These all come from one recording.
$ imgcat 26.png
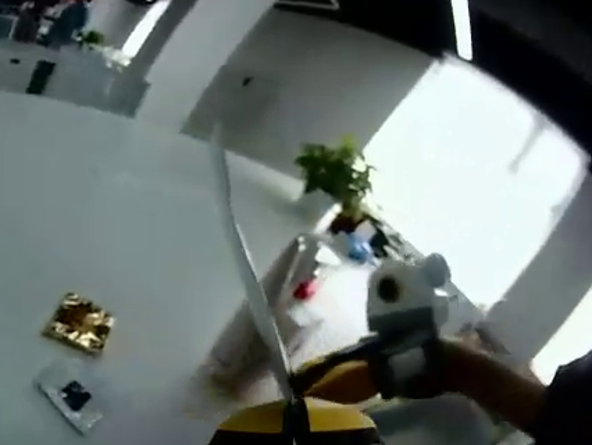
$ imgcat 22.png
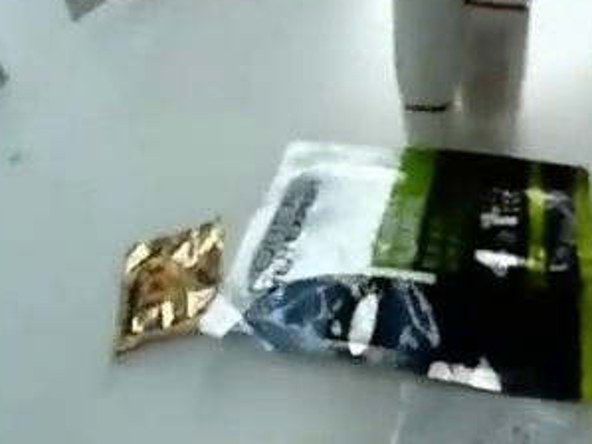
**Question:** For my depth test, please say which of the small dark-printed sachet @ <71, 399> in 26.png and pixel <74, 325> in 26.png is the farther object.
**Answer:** Checking the small dark-printed sachet @ <71, 399> in 26.png against pixel <74, 325> in 26.png, the farther from the camera turns out to be pixel <74, 325> in 26.png.

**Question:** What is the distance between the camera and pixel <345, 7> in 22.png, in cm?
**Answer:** Pixel <345, 7> in 22.png appears at a camera distance of 38.3 cm.

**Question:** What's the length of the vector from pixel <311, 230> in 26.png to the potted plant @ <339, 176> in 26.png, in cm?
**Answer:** The estimated distance from the potted plant @ <339, 176> in 26.png to pixel <311, 230> in 26.png is 25.7 cm.

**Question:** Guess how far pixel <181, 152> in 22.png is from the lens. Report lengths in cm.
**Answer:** Along the camera's viewing axis, pixel <181, 152> in 22.png is 27.5 cm out.

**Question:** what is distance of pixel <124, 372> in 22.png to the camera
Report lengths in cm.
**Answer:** In camera coordinates, pixel <124, 372> in 22.png has a depth of 17.7 cm.

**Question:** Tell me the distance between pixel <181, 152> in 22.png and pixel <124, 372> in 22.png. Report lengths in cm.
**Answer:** Between pixel <181, 152> in 22.png and pixel <124, 372> in 22.png, the distance is 14.9 cm.

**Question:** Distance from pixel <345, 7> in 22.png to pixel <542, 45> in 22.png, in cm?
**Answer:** Pixel <542, 45> in 22.png and pixel <345, 7> in 22.png sit about 19.7 cm from each other.

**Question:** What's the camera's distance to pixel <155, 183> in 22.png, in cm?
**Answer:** In camera coordinates, pixel <155, 183> in 22.png has a depth of 26.0 cm.

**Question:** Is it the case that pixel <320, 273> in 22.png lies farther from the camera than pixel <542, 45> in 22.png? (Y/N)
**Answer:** N

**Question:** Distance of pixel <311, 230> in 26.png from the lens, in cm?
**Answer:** Measured from the camera, pixel <311, 230> in 26.png is 105.4 cm away.

